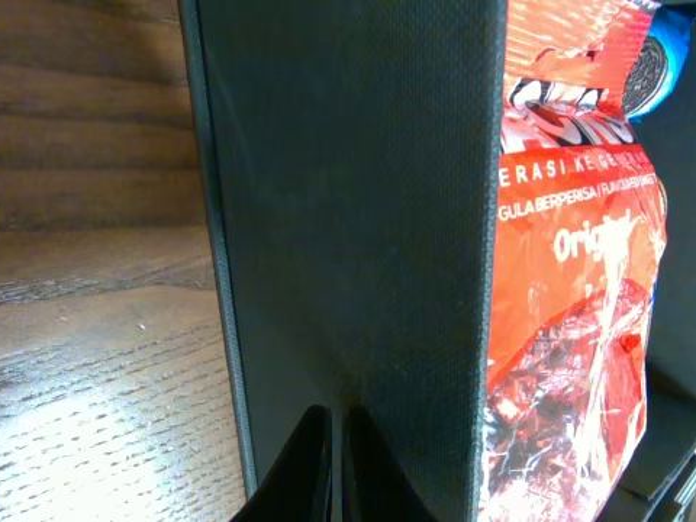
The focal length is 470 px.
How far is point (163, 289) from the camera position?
0.115 metres

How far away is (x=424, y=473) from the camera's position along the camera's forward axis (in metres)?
0.083

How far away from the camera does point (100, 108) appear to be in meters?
0.097

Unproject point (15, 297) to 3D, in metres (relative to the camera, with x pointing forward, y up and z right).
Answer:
(0.094, -0.008, -0.069)

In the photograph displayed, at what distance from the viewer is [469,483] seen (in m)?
0.076

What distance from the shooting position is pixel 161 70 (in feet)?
0.339

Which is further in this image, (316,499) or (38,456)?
(38,456)

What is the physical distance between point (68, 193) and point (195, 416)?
68mm

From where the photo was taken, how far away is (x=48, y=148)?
9.3cm

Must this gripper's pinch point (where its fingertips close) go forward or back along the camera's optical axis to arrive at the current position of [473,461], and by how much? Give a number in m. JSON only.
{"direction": "back", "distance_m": 0.020}

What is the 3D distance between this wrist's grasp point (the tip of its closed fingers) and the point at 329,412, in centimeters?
0.5

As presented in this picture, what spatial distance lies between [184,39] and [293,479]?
94mm

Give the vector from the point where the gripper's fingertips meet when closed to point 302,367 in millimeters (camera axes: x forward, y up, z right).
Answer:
(10, 10, -6)

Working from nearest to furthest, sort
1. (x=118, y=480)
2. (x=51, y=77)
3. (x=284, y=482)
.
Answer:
(x=284, y=482), (x=51, y=77), (x=118, y=480)

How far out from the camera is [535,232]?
0.291 ft

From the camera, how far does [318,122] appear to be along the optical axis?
0.266ft

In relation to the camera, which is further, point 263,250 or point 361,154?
point 263,250

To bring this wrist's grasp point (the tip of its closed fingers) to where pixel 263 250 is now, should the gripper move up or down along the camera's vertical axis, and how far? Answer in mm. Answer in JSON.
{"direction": "up", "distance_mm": 37}

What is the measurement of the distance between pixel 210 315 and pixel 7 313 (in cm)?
4.6

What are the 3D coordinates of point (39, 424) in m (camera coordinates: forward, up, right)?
(0.103, -0.037, -0.069)

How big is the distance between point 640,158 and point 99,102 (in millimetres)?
133

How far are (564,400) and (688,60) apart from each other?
16.1 cm

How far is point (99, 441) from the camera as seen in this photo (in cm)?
11.2

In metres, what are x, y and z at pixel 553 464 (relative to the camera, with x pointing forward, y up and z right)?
(0.108, -0.047, 0.047)

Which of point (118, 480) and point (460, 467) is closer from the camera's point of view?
point (460, 467)

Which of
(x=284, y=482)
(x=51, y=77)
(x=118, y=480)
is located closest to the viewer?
(x=284, y=482)

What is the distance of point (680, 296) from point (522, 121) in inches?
6.72
